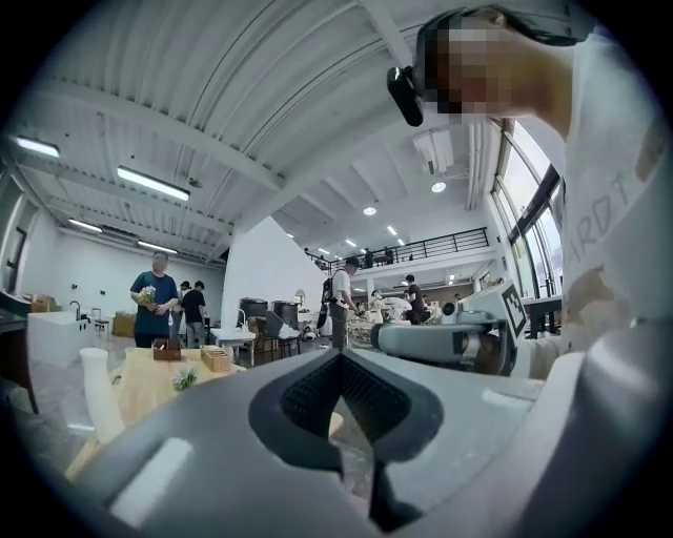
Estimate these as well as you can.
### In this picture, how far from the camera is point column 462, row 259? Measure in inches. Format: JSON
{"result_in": 205.5}

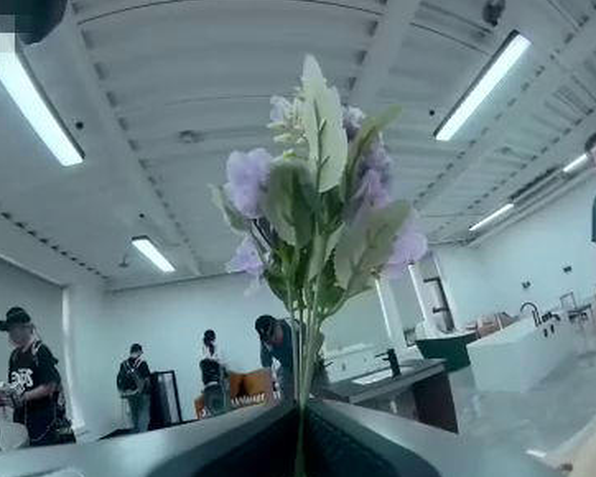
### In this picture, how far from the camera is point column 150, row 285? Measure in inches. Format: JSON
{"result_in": 173.4}

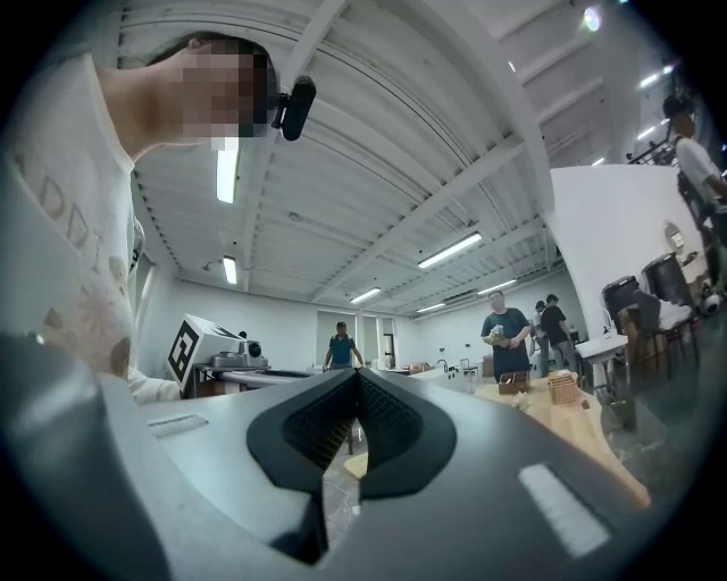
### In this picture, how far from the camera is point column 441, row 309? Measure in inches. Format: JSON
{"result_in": 224.5}

